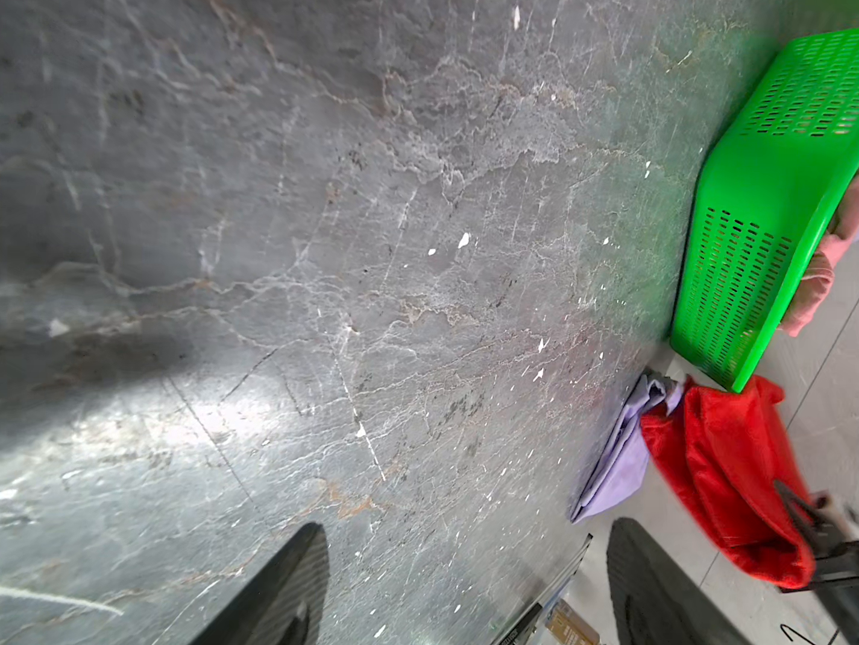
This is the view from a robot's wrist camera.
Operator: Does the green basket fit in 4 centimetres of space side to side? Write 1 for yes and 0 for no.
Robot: 0
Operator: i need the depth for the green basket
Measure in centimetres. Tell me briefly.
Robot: 30 centimetres or so.
